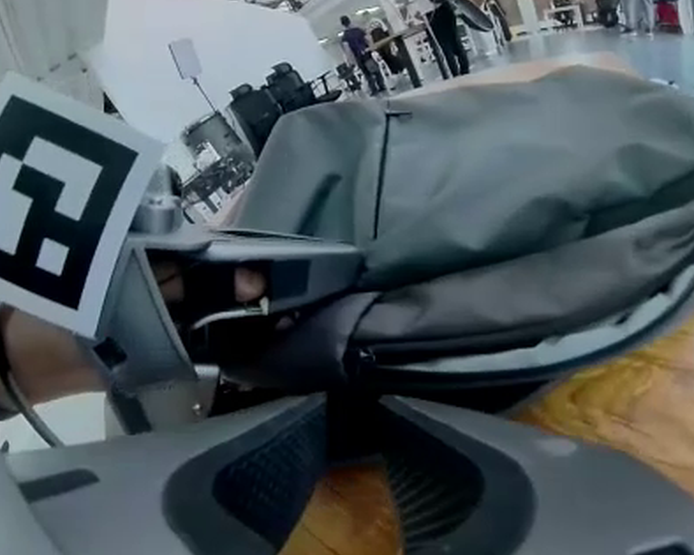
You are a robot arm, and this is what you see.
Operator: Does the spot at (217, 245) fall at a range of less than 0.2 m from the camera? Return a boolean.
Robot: true
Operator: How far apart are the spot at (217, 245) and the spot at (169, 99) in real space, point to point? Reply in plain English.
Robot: The spot at (217, 245) and the spot at (169, 99) sit about 3.88 m from each other.
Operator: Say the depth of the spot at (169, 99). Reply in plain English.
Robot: The camera is separated from the spot at (169, 99) by 2.54 m.
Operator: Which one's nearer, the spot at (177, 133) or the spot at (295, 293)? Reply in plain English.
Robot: Of the spot at (177, 133) and the spot at (295, 293), the one in front from the camera's view is the spot at (295, 293).
